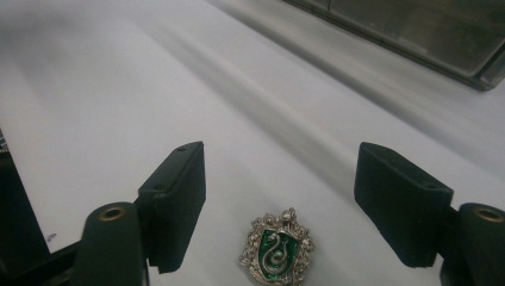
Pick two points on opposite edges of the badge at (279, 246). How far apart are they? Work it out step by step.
Physical size ≈ 3.2 cm
Opposite edges: (248, 236), (310, 257)
Apparent size = √((310 - 248)² + (257 - 236)²) = 65 px
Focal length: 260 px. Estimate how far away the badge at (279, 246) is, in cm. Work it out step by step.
Distance from the camera = focal length · physical size / apparent size = 260 · 3.2 / 65 = 12.8 cm
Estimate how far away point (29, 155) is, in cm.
18.2
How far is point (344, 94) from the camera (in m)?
0.189
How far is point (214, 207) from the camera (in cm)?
15.2
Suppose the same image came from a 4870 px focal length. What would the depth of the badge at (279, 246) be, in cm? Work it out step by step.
Distance from the camera = focal length · physical size / apparent size = 4870 · 3.2 / 65 = 239.8 cm
